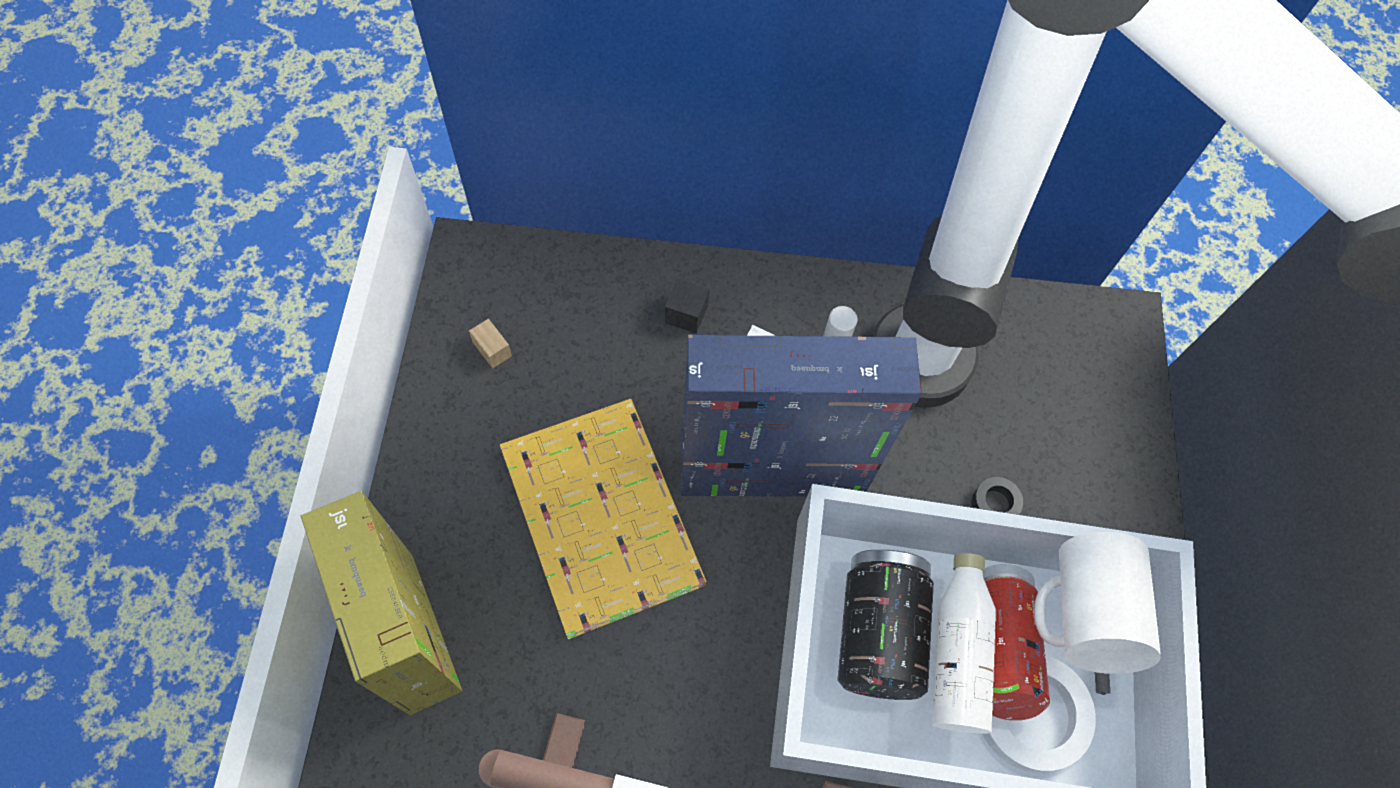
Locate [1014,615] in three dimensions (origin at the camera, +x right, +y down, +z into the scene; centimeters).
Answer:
(31.1, 21.9, 103.1)

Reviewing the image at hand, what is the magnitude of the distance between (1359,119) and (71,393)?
2140 millimetres

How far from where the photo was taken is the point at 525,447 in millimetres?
1156

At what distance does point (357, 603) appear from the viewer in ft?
2.90

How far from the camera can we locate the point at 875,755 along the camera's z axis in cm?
93.9

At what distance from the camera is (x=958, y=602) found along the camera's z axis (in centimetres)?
99.2

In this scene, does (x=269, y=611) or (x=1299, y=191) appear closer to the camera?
(x=269, y=611)

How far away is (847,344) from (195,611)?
4.804 ft

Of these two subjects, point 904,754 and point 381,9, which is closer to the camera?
point 904,754

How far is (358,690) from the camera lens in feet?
3.48

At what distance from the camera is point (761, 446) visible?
3.358 ft

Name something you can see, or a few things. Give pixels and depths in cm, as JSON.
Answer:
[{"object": "book", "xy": [601, 518], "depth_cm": 112.6}, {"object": "block", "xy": [686, 305], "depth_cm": 121.2}]

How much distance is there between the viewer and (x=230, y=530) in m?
1.93

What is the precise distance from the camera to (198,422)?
2.02m

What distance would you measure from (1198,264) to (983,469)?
1.36 m

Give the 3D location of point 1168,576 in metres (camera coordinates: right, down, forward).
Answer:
(0.469, 0.183, 1.046)

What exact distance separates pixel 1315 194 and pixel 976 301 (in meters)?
0.31

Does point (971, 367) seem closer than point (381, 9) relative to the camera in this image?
Yes
